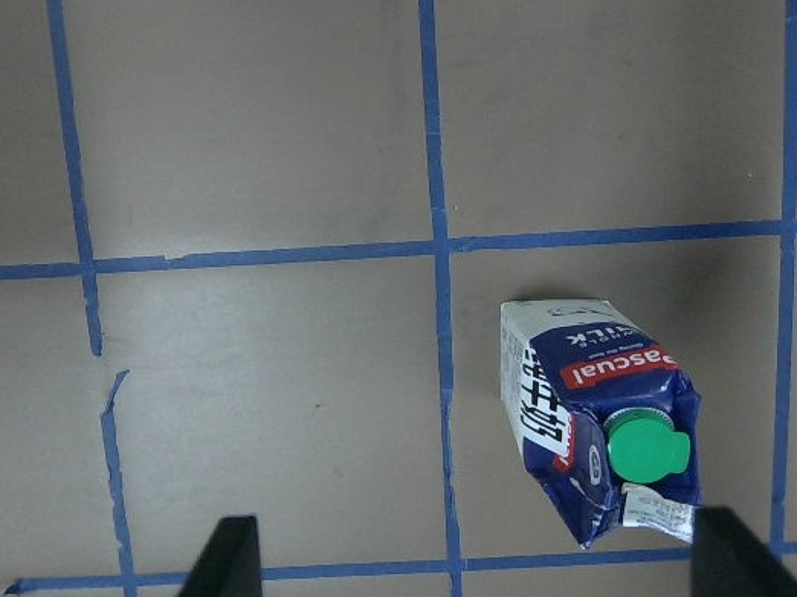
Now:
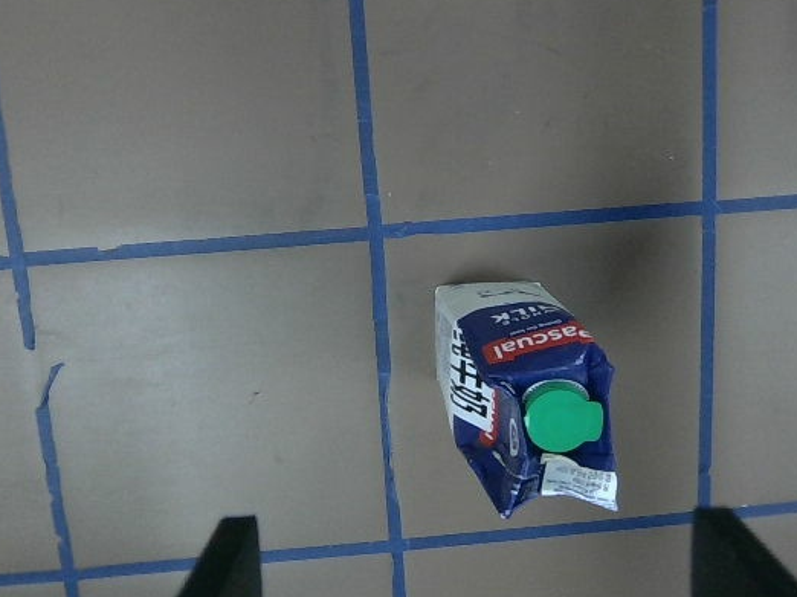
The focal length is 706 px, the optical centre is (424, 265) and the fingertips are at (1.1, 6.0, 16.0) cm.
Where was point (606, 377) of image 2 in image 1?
[693, 407]
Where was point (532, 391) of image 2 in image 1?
[614, 418]
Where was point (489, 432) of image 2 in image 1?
[564, 457]
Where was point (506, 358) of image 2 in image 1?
[586, 383]
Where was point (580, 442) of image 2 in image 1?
[665, 473]
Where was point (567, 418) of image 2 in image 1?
[651, 448]
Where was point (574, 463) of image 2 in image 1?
[658, 495]
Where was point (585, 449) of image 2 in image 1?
[670, 481]
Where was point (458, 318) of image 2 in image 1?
[530, 337]
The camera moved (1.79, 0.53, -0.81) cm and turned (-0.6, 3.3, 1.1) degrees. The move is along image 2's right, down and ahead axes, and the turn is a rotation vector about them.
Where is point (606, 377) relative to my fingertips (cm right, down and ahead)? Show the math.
Same point in image 1: (693, 407)
Lens distortion: small
Without the rotation = (693, 407) rotated by (0.6, -3.3, -1.1) degrees = (649, 392)
Disparity in x = 649 - 606 = 43 px
Pixels from centre = 649 - 424 = 225 px
Depth = (focal length · move right - pixels from centre · move ahead) / disparity = (706 · 1.79 - 225 · (-0.81)) / 43 = (1263.74 - (-182.25)) / 43 = 1445.99 / 43 = 33.6 cm
Right of the camera = (x - centre x) · depth / focal length = (606 - 424) · 33.6 / 706 = 8.7 cm
Down from the camera = (y - centre y) · depth / focal length = (377 - 265) · 33.6 / 706 = 5.3 cm
Offset = (right, down, depth) - fingertips = (8.7, 5.3, 33.6) - (1.1, 6.0, 16.0) = (7.6, -0.7, 17.6) cm
Between the fingers? no
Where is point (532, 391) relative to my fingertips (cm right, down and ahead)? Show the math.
Same point in image 1: (614, 418)
Lens distortion: small
Without the rotation = (614, 418) rotated by (0.6, -3.3, -1.1) degrees = (573, 405)
Disparity in x = 573 - 532 = 41 px
Pixels from centre = 573 - 424 = 149 px
Depth = (focal length · move right - pixels from centre · move ahead) / disparity = (706 · 1.79 - 149 · (-0.81)) / 41 = (1263.74 - (-120.69)) / 41 = 1384.43 / 41 = 33.8 cm
Right of the camera = (x - centre x) · depth / focal length = (532 - 424) · 33.8 / 706 = 5.2 cm
Down from the camera = (y - centre y) · depth / focal length = (391 - 265) · 33.8 / 706 = 6.0 cm
Offset = (right, down, depth) - fingertips = (5.2, 6.0, 33.8) - (1.1, 6.0, 16.0) = (4.1, 0.0, 17.8) cm
Between the fingers? no
